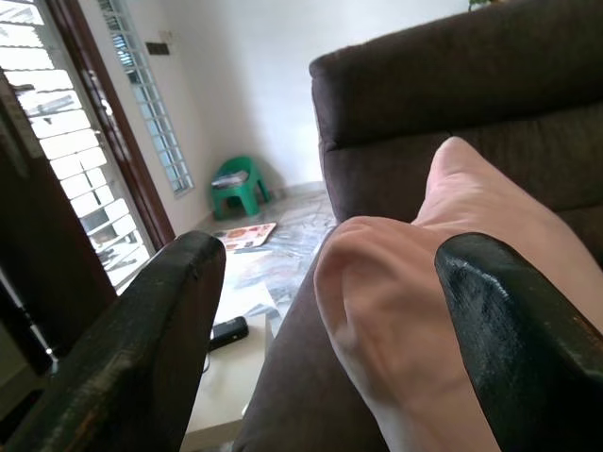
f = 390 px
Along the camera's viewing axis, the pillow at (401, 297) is 22.8 cm out.
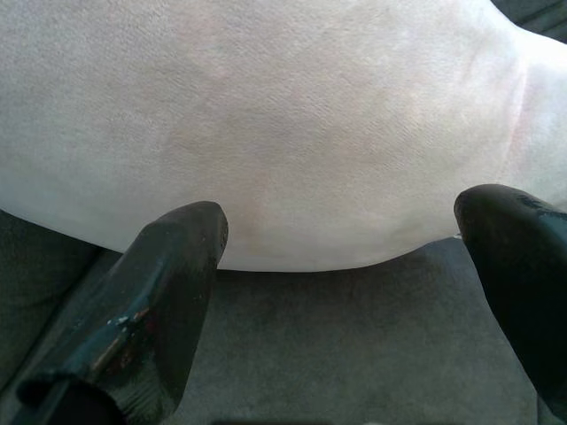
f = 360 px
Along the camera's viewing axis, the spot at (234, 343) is 33.2 cm out.
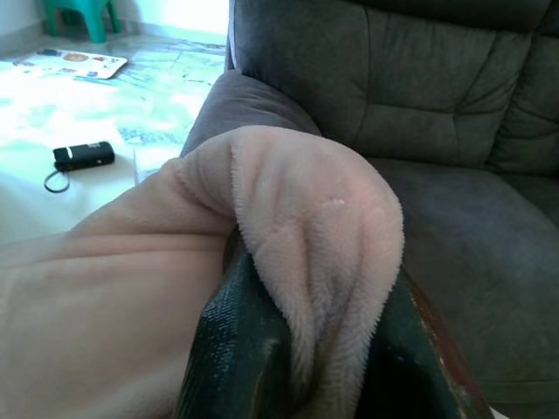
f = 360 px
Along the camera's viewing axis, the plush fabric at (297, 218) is 6.1 cm out.
